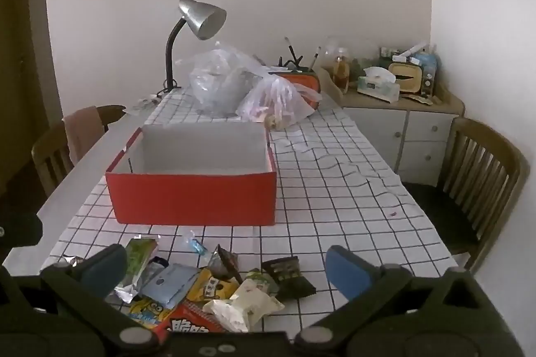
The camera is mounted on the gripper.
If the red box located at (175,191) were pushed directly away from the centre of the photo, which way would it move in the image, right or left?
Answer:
Left.
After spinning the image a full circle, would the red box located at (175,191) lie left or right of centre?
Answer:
Left.
